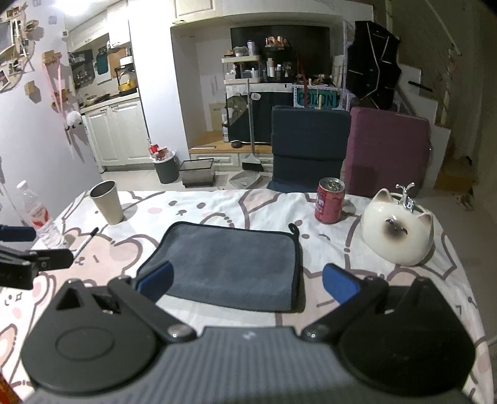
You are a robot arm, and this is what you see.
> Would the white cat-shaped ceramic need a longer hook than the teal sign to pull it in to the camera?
no
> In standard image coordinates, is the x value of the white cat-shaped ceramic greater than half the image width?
yes
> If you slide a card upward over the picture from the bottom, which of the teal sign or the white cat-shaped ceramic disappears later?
the teal sign
